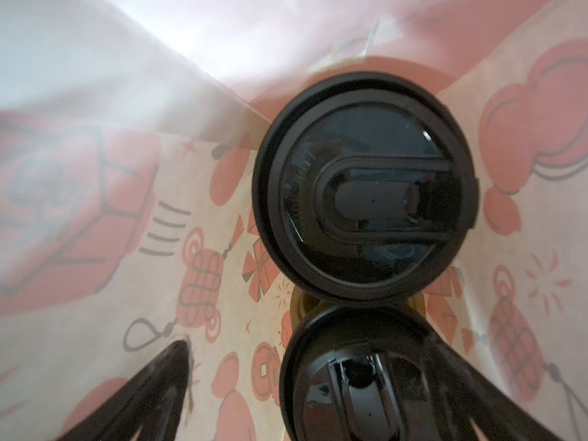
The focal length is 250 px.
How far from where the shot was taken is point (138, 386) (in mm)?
74

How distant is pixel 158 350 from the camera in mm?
129

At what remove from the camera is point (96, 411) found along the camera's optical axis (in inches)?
2.63

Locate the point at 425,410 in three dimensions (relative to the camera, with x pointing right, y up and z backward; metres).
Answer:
(0.055, -0.074, -0.105)

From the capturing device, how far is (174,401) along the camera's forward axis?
0.295ft

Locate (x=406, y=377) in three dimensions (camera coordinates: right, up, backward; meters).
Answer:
(0.050, -0.065, -0.110)

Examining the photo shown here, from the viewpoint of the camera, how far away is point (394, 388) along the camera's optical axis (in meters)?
0.112

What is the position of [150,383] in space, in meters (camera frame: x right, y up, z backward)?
(-0.042, -0.045, -0.077)

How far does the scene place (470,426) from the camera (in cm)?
7.7

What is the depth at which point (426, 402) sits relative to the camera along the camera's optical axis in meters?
0.103

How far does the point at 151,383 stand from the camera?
0.077 meters

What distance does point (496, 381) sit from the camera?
14.4 cm
